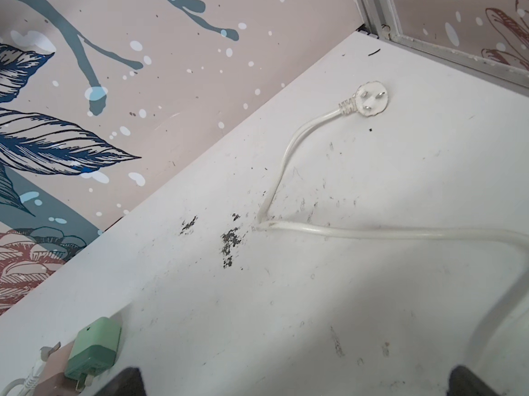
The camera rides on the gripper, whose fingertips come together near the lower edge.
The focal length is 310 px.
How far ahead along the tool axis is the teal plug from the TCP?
14.7 cm
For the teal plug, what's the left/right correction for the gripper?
Left 19.3 cm
